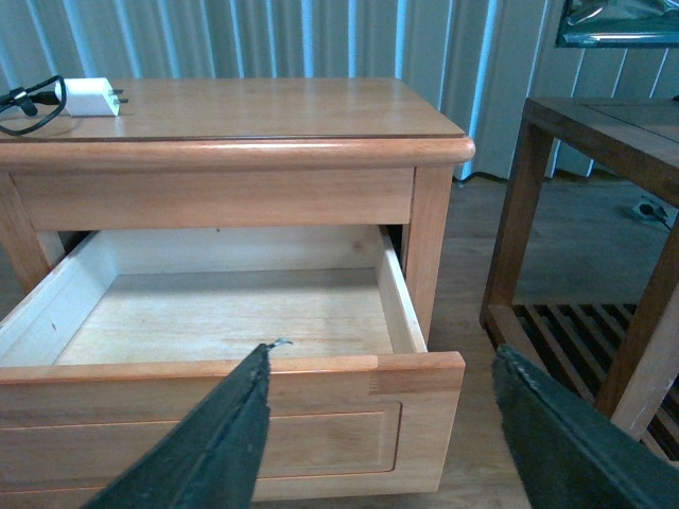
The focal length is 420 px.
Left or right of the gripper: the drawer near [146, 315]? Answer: left
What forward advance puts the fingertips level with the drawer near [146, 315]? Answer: 303 mm
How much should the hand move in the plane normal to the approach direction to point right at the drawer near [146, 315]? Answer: left: 227 mm, down: 222 mm
